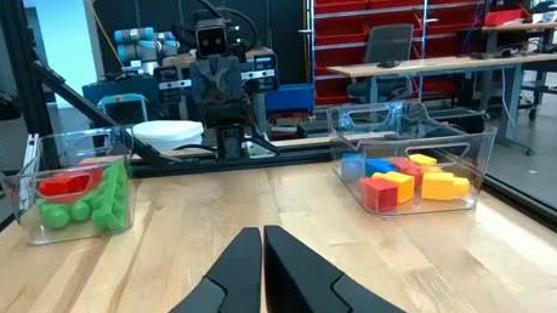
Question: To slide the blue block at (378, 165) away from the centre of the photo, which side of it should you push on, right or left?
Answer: Left.

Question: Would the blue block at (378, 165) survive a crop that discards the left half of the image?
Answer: Yes.

